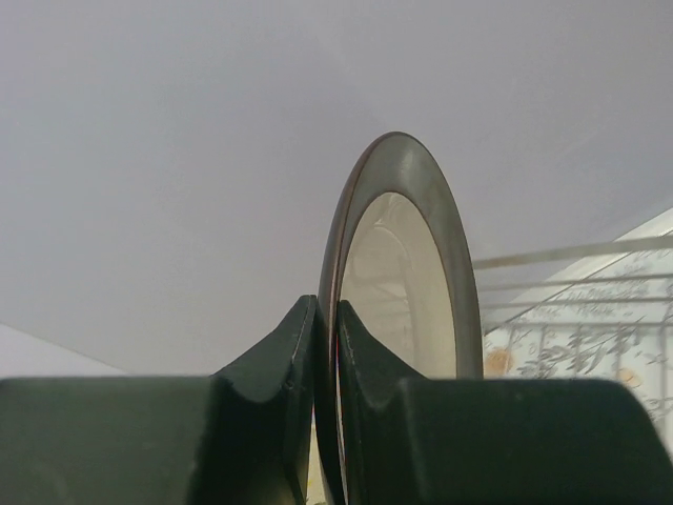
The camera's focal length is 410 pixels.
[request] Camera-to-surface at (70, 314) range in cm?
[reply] 39.2
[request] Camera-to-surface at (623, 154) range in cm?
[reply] 35.0
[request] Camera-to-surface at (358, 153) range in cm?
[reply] 32.3
